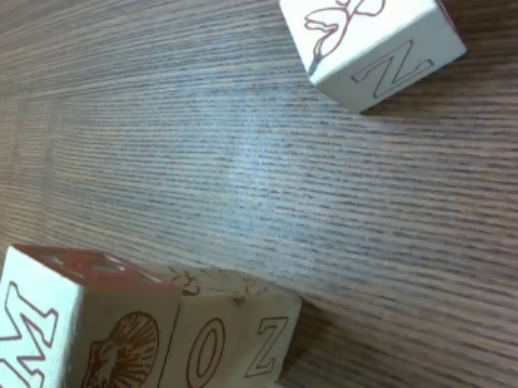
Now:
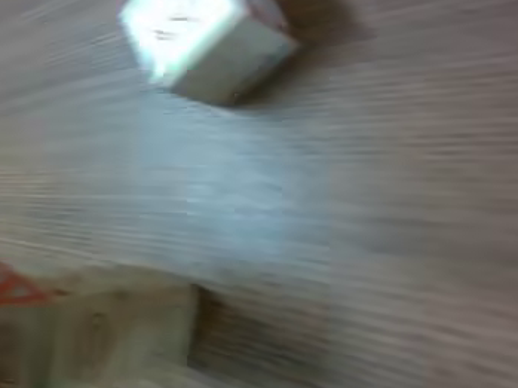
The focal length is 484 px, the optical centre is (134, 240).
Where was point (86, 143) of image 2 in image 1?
[185, 133]
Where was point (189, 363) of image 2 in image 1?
[282, 382]
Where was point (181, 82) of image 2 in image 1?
[329, 79]
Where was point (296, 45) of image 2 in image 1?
[463, 51]
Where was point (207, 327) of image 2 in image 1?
[306, 344]
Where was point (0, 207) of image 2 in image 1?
[74, 188]
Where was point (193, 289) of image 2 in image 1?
[301, 303]
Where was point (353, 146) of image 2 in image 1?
out of view
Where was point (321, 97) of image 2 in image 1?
[486, 113]
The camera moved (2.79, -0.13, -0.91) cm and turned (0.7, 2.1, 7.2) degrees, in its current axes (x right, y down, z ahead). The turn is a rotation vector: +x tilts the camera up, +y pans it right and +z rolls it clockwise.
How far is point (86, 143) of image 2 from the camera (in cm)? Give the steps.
Same point in image 1: (185, 133)
Lens distortion: small
With the camera's turn undone = (185, 133) rotated by (-0.7, -2.1, -7.2) degrees = (154, 135)
Shift in x = 154 − 86 = 68 px
Pixels from centre = 154 − 134 = 20 px
Depth = (focal length × move right − pixels from centre × move ahead) ÷ shift = (484 × 2.79 − 20 × (-0.91)) ÷ 68 = (1350.36 − (-18.2)) ÷ 68 = 1368.56 ÷ 68 = 20.1 cm
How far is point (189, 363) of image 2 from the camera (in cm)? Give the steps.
Same point in image 1: (282, 382)
Lens distortion: small
With the camera's turn undone = (282, 382) rotated by (-0.7, -2.1, -7.2) degrees = (280, 368)
Shift in x = 280 − 189 = 91 px
Pixels from centre = 280 − 134 = 146 px
Depth = (focal length × move right − pixels from centre × move ahead) ÷ shift = (484 × 2.79 − 146 × (-0.91)) ÷ 91 = (1350.36 − (-132.86)) ÷ 91 = 1483.22 ÷ 91 = 16.3 cm
